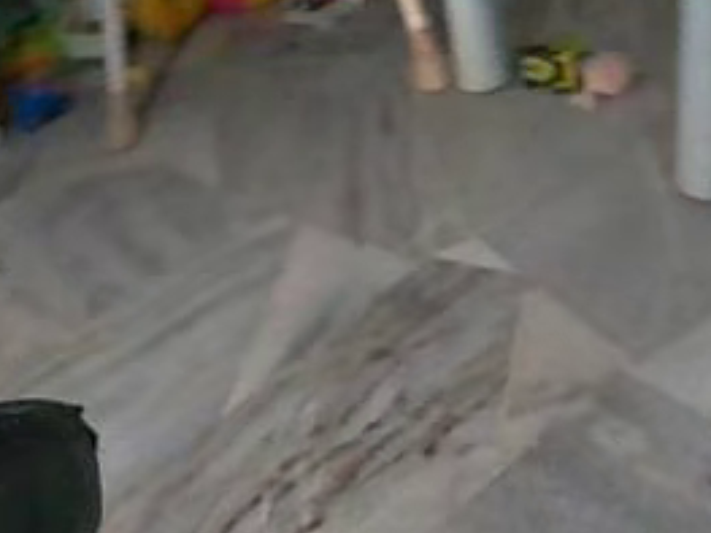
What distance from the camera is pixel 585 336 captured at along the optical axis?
1174 mm

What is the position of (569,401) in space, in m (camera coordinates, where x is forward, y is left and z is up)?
(1.107, -0.217, -0.137)

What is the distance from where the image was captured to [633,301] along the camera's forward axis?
3.924 ft

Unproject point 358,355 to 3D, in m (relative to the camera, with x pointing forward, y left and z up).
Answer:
(1.247, -0.004, -0.102)

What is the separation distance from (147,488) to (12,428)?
112.5cm

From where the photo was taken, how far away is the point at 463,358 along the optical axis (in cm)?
119.7

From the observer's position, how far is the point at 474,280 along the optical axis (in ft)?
4.25

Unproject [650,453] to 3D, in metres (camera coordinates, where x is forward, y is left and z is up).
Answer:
(1.030, -0.280, -0.177)

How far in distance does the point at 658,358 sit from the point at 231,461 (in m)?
0.46

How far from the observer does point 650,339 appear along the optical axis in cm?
114.6

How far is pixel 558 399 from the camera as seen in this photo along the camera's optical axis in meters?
1.11

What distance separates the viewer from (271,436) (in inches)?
46.55

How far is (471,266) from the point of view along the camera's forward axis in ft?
4.31

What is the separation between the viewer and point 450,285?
4.260 feet

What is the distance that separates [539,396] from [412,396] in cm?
13.7
